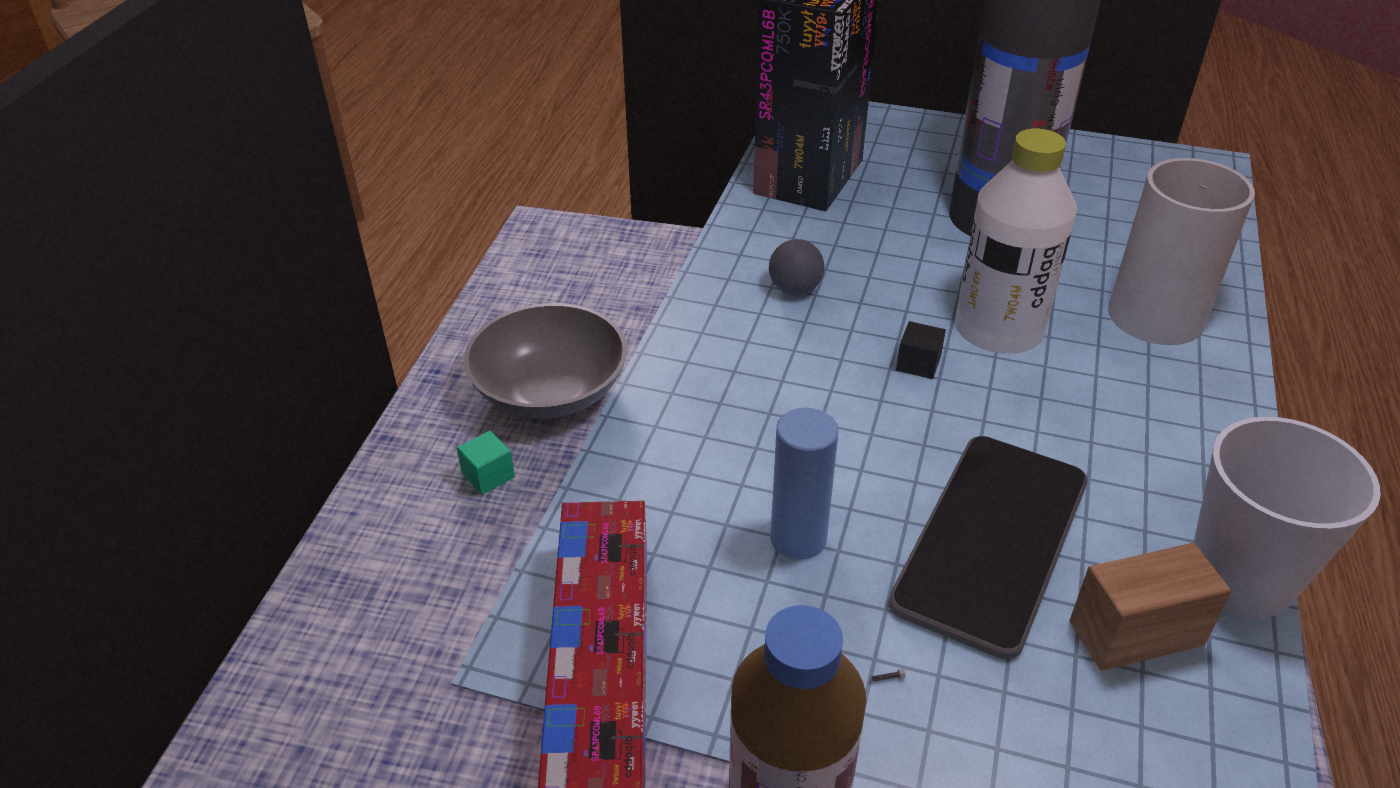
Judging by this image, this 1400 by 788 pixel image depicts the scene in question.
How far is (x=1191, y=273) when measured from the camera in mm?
724

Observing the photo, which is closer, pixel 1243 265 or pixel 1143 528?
pixel 1143 528

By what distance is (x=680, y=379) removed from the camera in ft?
2.427

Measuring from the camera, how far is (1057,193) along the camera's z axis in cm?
69.1

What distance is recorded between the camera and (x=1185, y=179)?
29.45 inches

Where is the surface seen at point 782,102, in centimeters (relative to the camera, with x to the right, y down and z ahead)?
(6.2, -22.0, 84.6)

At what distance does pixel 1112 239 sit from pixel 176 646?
0.756m

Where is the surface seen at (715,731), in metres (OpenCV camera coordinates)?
(0.008, 0.165, 0.545)

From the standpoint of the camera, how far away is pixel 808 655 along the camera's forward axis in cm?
42.5

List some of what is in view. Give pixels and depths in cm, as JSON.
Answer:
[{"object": "cylinder", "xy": [803, 482], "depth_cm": 58.3}, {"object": "bottle", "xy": [1017, 248], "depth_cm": 70.2}]

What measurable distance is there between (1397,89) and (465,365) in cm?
312.5

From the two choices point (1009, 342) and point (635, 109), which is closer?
point (1009, 342)

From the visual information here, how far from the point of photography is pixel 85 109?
64.0cm

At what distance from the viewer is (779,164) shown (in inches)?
34.69

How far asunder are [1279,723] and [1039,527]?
0.496 ft

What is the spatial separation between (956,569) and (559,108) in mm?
2503

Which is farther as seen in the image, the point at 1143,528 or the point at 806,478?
the point at 1143,528

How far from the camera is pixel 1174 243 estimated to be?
71.5cm
